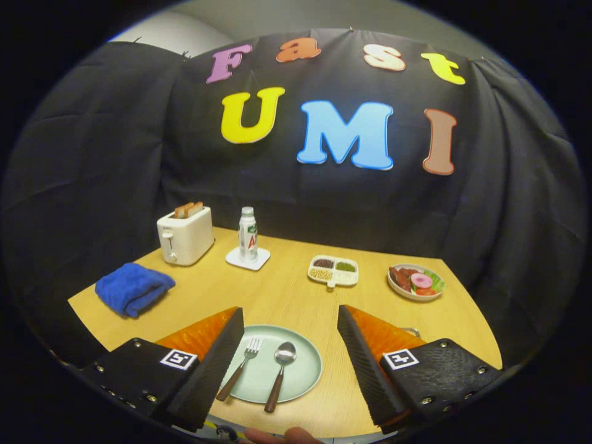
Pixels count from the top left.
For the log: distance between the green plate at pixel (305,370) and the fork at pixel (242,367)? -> About 0.109m.
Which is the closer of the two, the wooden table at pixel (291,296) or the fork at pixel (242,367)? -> It's the fork.
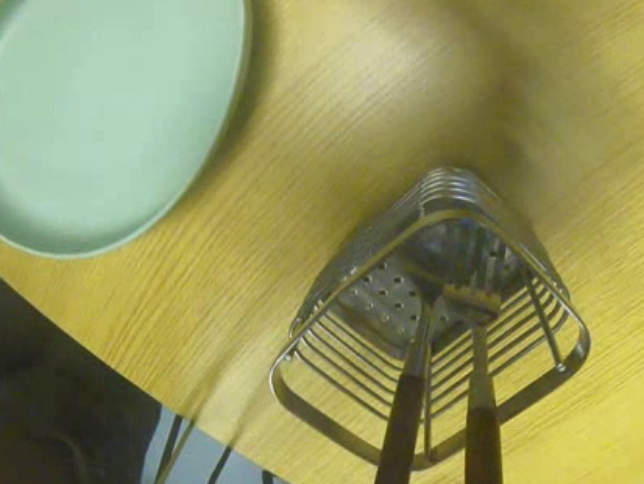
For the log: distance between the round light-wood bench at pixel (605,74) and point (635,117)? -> About 0.029m.
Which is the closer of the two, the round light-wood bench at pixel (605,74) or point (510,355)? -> It's the round light-wood bench at pixel (605,74).
